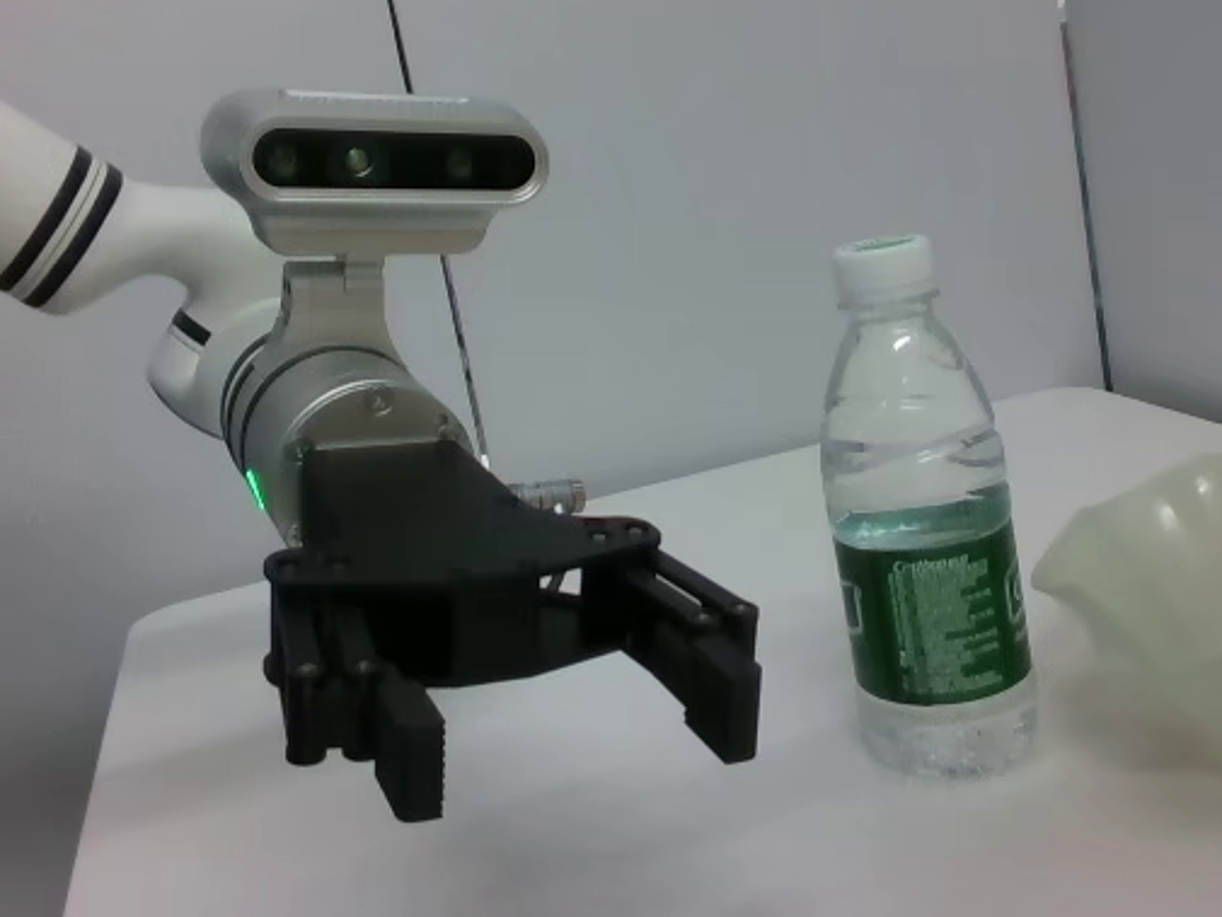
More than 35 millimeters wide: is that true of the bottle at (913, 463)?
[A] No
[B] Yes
[B]
